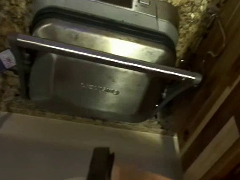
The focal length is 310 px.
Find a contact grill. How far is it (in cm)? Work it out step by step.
Pixel: (101, 83)
Opposite edges: (10, 38), (176, 61)
Size in the image = sqrt((176 - 10)^2 + (61 - 38)^2) = 168 px
Actual size: about 30.1 cm
Distance from the camera = focal length * actual size / size in the image = 310 * 30.1 / 168 = 55.5 cm
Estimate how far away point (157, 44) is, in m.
0.58
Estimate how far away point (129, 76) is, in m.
0.58
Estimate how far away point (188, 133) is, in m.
0.67
